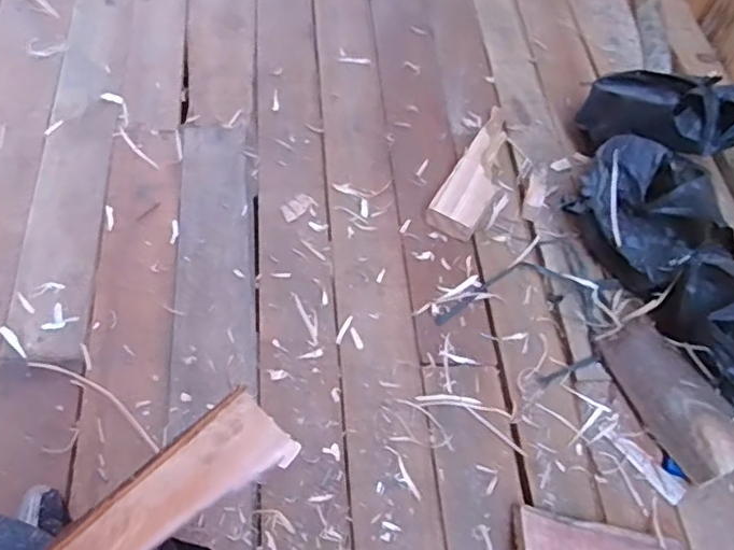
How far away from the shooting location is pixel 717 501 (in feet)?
2.23

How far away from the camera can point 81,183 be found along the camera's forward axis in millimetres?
783

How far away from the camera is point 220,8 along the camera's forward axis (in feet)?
3.27

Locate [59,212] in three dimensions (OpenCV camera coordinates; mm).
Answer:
(-377, -77, 758)

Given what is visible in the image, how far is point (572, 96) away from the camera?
3.219 ft

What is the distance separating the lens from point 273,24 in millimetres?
989

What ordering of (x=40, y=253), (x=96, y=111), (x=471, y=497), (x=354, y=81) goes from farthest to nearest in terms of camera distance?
(x=354, y=81) > (x=96, y=111) > (x=40, y=253) > (x=471, y=497)

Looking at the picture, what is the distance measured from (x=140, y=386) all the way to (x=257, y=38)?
567 millimetres

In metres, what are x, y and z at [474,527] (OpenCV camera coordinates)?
(0.099, 0.243, 0.636)

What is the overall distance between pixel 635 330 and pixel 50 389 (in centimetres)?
63.7

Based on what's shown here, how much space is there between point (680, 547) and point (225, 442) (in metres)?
0.48

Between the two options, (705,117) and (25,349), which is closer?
(25,349)

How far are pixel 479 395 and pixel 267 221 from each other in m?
0.32

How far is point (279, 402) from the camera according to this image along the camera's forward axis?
2.209 feet

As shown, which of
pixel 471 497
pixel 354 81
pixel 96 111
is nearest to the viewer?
pixel 471 497

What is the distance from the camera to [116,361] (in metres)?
0.67

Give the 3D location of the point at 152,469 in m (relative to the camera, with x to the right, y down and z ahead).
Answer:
(-0.132, 0.119, 0.382)

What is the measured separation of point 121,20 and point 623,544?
93.0 cm

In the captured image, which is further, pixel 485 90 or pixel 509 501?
pixel 485 90

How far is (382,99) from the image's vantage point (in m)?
0.93

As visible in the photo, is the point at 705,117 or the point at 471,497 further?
the point at 705,117

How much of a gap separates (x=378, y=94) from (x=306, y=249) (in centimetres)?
28.3

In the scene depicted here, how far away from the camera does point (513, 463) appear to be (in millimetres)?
679
